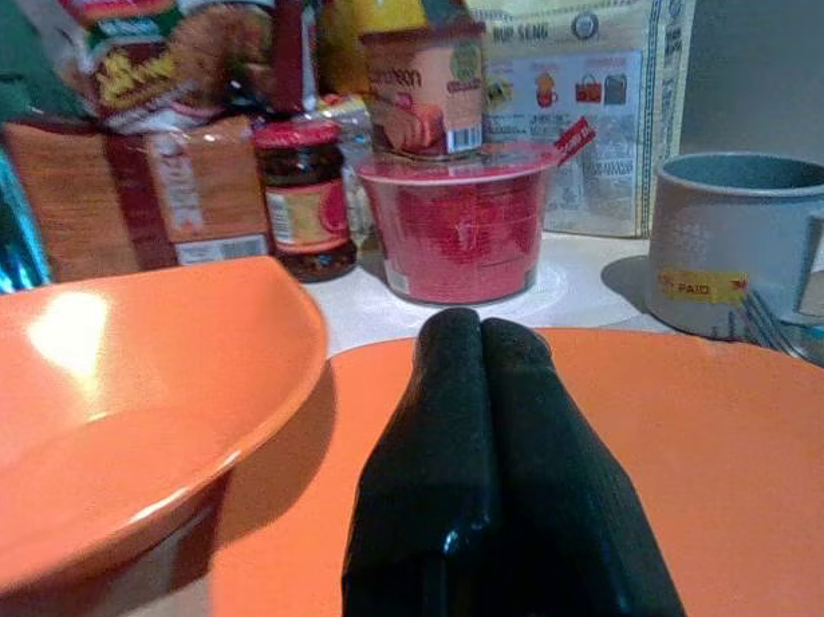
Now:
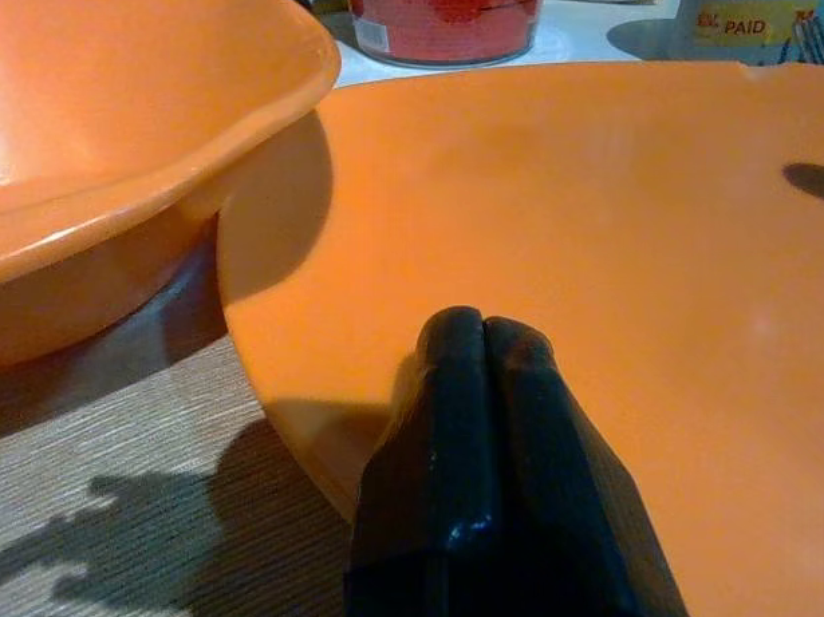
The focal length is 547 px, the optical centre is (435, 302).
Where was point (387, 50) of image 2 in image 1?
[408, 292]
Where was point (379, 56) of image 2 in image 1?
[403, 296]
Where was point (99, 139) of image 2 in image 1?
[170, 386]
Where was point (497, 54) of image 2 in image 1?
[500, 295]
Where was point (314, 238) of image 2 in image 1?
[302, 484]
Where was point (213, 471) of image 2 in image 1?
out of view
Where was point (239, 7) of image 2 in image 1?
[275, 300]
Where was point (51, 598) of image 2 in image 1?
out of view
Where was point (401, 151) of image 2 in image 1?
[389, 401]
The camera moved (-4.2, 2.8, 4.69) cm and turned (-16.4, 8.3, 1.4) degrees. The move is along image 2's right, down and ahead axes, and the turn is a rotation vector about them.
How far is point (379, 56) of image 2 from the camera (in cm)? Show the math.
Match in image 1: (403, 296)
Lens distortion: small
With the camera's turn undone = (403, 296) rotated by (16.4, -8.3, -1.4) degrees = (316, 134)
Shift in y = 134 − 56 = 78 px
Pixels from centre = 134 − 302 = -168 px
Depth = (focal length × move down − pixels from centre × move ahead) ÷ shift = (547 × 2.8 − (-168) × 4.69) ÷ 78 = (1531.6 − (-787.92)) ÷ 78 = 2319.52 ÷ 78 = 29.7 cm
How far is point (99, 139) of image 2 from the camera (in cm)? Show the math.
Match in image 1: (170, 386)
Lens distortion: small
With the camera's turn undone = (170, 386) rotated by (16.4, -8.3, -1.4) degrees = (66, 237)
Shift in y = 237 − 139 = 98 px
Pixels from centre = 237 − 302 = -65 px
Depth = (focal length × move down − pixels from centre × move ahead) ÷ shift = (547 × 2.8 − (-65) × 4.69) ÷ 98 = (1531.6 − (-304.85)) ÷ 98 = 1836.45 ÷ 98 = 18.7 cm
